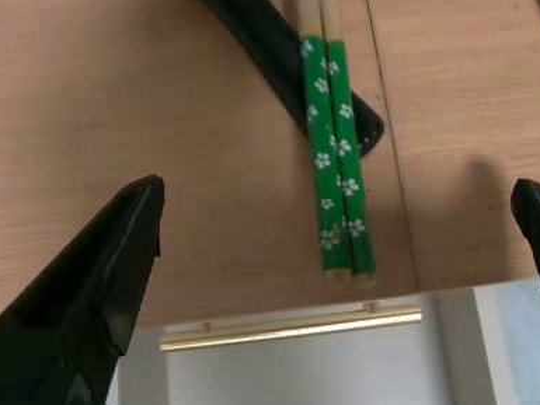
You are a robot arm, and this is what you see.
Query: How far is it from pixel 104,170 over to pixel 481,328? Measure in centimeters.
Result: 39cm.
Query: Please estimate how far pixel 63,90 lies from pixel 244,393. Measure in centimeters.
Result: 45cm.
Query: Taking 35cm as the threshold, is pixel 244,393 beyond it from the camera? True or false?
Result: True.
Query: I want to know how far pixel 31,180 is from pixel 348,45. Measure in centimeters.
Result: 12cm.
Query: Tell me the distance from the viewpoint to pixel 222,301. Measure in centimeters.
Result: 15cm.
Query: Need depth of pixel 481,328 from the camera. Measure in centimeters.
Result: 42cm.
